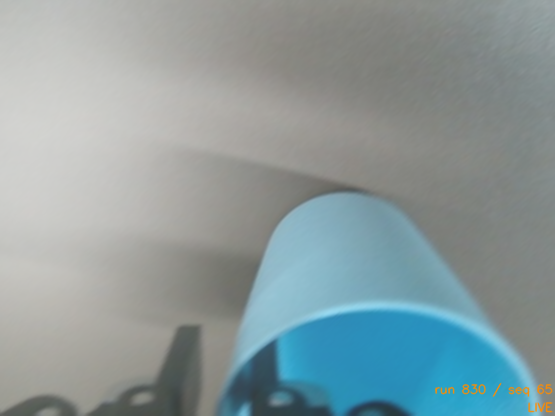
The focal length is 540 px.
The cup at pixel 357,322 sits 8.1 in from the camera.
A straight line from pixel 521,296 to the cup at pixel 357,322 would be 2.7 in long.
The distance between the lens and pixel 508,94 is 7.2 in.
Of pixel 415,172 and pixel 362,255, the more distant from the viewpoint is pixel 415,172.
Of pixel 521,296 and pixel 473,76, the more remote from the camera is pixel 521,296.
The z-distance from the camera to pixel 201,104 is 7.1 in.
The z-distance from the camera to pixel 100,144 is 7.2 in.
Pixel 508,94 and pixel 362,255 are 3.4 in apart.
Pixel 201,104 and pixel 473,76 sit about 3.6 in from each other.
